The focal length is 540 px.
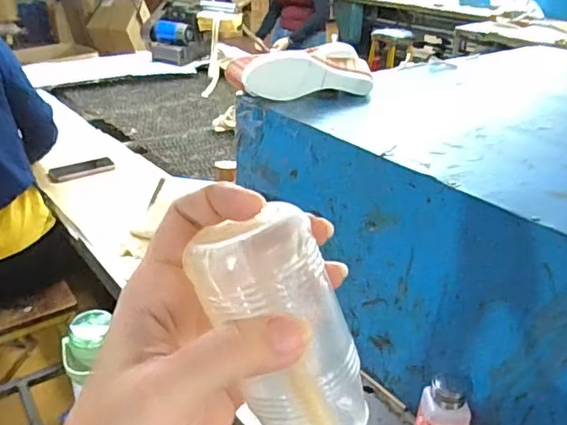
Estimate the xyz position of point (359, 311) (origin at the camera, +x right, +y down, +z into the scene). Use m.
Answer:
(0.111, 0.144, 0.790)

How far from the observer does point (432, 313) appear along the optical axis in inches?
27.10

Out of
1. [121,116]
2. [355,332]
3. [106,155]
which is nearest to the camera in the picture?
[355,332]

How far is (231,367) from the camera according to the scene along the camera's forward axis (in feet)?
0.57

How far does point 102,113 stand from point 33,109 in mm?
754

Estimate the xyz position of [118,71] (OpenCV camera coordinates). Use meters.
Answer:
(-0.725, -0.618, 2.386)

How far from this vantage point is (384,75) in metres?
1.14

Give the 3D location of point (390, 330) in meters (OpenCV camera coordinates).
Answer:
(0.148, 0.164, 0.753)

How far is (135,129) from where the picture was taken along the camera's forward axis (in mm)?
1831

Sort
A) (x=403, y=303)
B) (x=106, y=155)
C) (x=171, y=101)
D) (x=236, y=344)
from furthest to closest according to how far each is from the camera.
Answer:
(x=171, y=101) → (x=106, y=155) → (x=403, y=303) → (x=236, y=344)

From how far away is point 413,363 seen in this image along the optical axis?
73.5 cm

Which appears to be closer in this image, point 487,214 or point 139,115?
point 487,214

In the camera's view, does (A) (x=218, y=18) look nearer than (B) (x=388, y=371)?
No

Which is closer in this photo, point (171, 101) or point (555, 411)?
point (555, 411)

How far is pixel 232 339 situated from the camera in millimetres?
177

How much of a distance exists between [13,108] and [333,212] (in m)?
0.81

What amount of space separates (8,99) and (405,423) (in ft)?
3.37

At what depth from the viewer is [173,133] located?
181.3 cm

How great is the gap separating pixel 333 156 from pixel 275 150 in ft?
0.45

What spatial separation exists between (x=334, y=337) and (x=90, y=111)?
1.96 meters

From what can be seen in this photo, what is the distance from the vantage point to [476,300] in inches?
24.63

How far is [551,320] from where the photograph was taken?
559mm

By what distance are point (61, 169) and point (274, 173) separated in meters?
0.81
